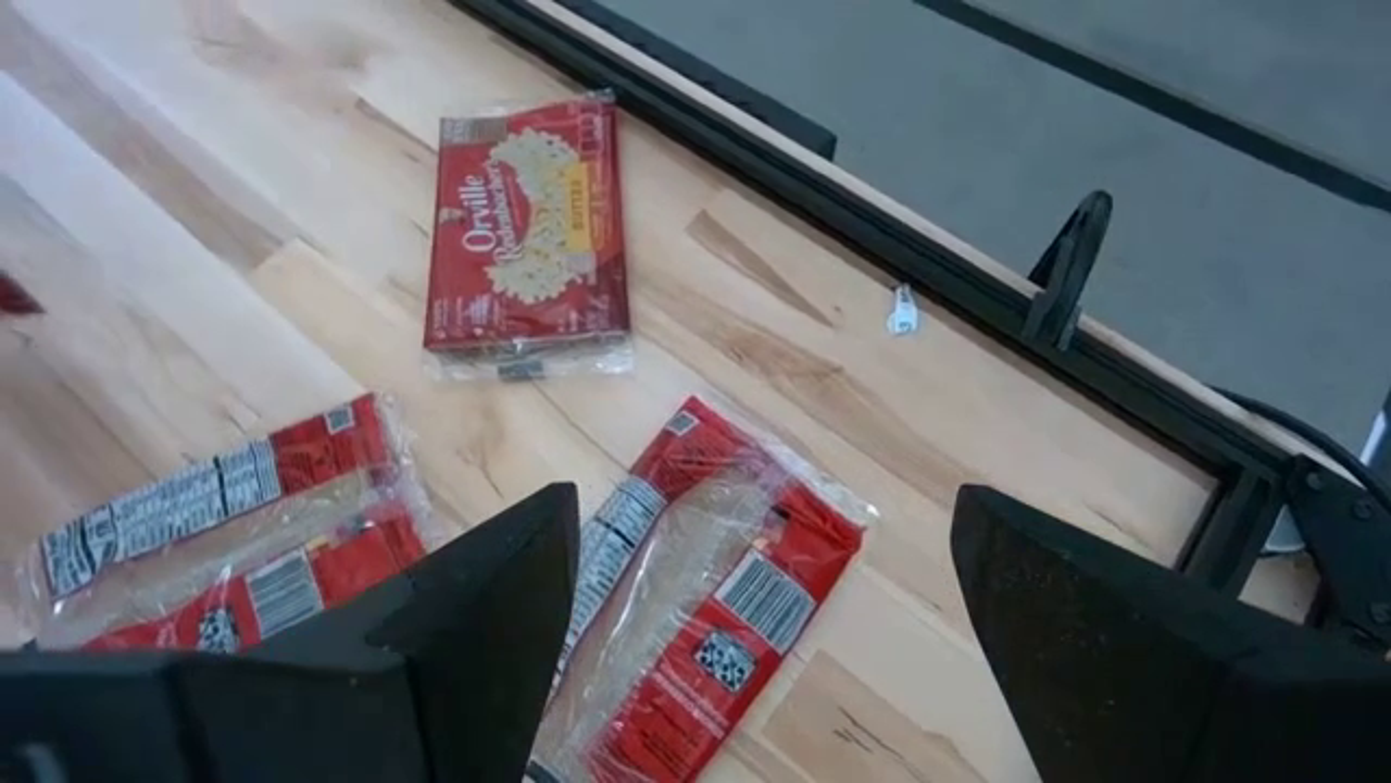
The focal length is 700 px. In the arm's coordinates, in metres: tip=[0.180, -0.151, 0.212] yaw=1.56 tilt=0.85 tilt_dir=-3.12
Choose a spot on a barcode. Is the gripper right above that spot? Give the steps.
Barcode: pixel (761, 594)
Going straight down, the gripper lands at: (745, 675)
Error right in the picture ≈ 0.008 m
Error up in the picture ≈ 0.033 m
Picture right, in the arm's axes = (cos(yaw), sin(yaw)) = (cos(1.56), sin(1.56)) = (0.011, 1.000)
Picture up, in the arm's axes = (-sin(yaw), cos(yaw)) = (-1.000, 0.011)
Move = error right × picture right + error up × picture up = 0.008 × (0.011, 1.000) + 0.033 × (-1.000, 0.011) = (-0.033, 0.008) m
Goal = tip + move = (0.180, -0.151) + (-0.033, 0.008) = (0.147, -0.143) m
Distance to move = √((-0.033)² + 0.008²) = 0.034 m
Lined up (within 0.02 m)? 0.034 ≥ 0.02, so no
